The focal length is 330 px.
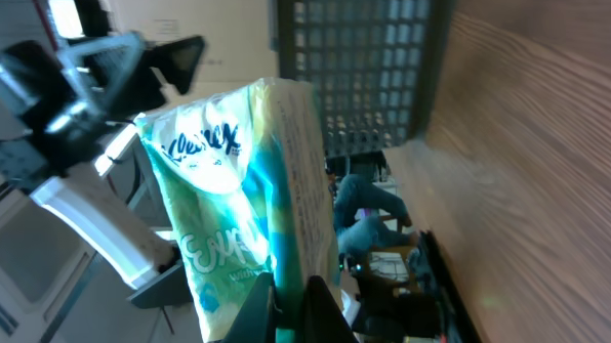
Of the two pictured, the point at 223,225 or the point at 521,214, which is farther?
the point at 521,214

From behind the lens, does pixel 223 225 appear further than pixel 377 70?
No

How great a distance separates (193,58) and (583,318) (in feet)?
1.494

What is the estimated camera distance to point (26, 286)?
2.120 metres

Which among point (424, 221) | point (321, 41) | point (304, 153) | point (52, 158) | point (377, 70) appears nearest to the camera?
point (304, 153)

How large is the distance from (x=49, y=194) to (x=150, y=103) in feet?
0.537

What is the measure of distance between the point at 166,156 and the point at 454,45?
0.527 m

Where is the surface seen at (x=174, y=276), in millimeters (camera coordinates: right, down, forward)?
(-170, 138, 430)

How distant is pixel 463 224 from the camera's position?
1.553 feet

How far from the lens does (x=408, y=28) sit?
510mm

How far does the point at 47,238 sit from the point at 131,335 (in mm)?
1561

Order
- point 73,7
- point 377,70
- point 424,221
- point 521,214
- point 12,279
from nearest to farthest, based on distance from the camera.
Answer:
point 73,7 → point 521,214 → point 377,70 → point 424,221 → point 12,279

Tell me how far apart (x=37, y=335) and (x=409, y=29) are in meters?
2.830

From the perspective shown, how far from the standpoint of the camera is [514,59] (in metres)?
0.368

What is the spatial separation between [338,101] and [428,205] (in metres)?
0.246

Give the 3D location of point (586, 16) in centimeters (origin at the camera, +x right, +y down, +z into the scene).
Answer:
(23.5, -12.9, 27.9)

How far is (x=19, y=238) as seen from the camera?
2.124 metres

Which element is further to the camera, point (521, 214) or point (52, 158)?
point (52, 158)

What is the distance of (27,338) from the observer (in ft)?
6.791

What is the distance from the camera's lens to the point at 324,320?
0.067 metres

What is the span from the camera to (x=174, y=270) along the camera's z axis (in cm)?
42.8

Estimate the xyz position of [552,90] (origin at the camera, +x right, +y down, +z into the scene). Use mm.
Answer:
(233, -76, 314)

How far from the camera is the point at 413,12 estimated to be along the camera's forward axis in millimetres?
498
